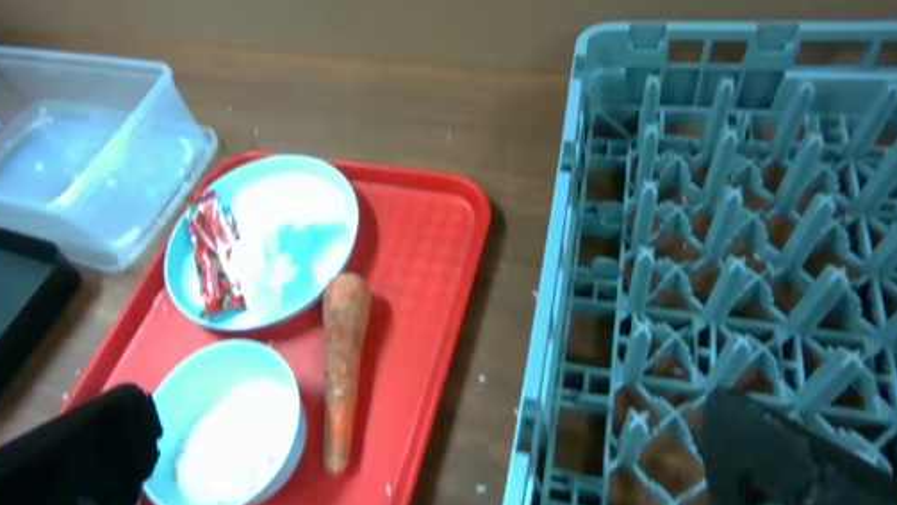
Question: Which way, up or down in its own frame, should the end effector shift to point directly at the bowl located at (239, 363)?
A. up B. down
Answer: B

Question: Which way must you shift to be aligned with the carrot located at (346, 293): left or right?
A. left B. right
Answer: A

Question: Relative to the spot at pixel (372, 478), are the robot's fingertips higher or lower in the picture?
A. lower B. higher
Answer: B

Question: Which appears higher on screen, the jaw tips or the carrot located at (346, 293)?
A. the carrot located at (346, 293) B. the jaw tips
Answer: A

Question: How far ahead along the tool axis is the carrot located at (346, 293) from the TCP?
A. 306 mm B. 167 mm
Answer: A

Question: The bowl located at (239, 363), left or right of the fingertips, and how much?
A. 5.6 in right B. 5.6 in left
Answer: B

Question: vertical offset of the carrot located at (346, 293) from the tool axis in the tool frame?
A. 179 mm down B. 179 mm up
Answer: A

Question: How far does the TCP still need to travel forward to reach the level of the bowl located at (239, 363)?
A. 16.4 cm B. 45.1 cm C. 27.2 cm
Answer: C

